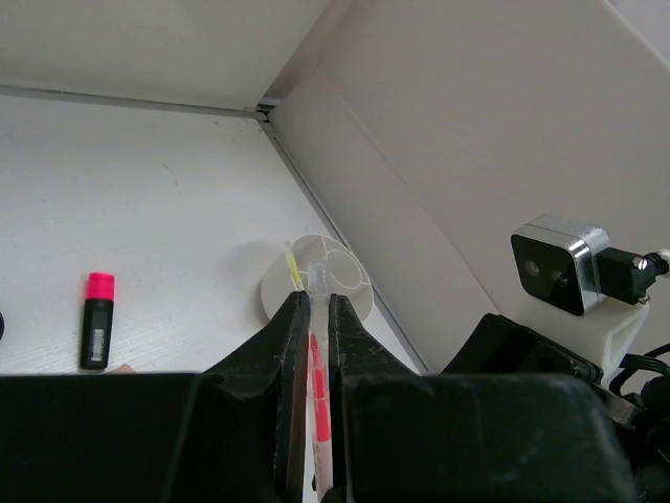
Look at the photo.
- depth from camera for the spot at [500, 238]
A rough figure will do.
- 70 cm from the camera.
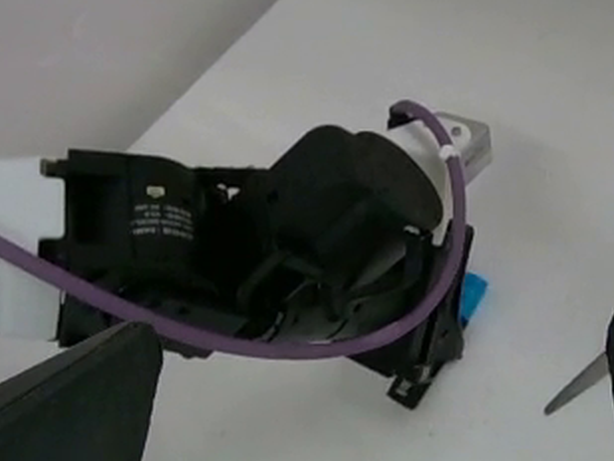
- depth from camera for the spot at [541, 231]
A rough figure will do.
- 56 cm from the camera.
